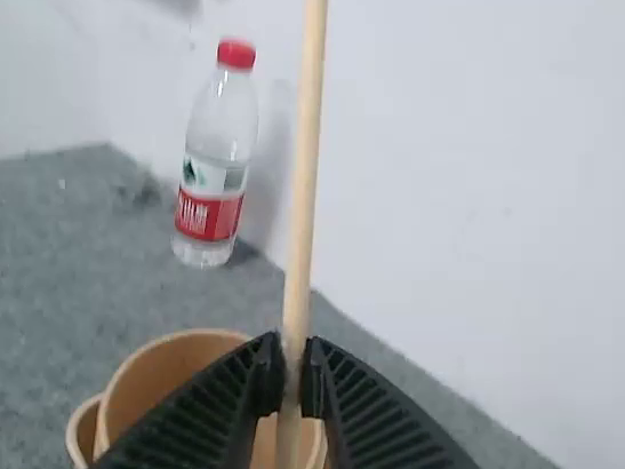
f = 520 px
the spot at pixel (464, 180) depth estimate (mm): 412
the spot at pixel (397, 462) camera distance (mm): 84
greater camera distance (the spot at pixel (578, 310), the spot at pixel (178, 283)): spot at pixel (178, 283)
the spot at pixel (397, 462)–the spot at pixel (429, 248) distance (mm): 374
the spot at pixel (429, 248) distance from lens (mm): 447
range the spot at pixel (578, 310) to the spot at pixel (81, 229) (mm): 463
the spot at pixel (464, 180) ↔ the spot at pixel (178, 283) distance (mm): 281
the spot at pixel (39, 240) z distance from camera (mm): 507
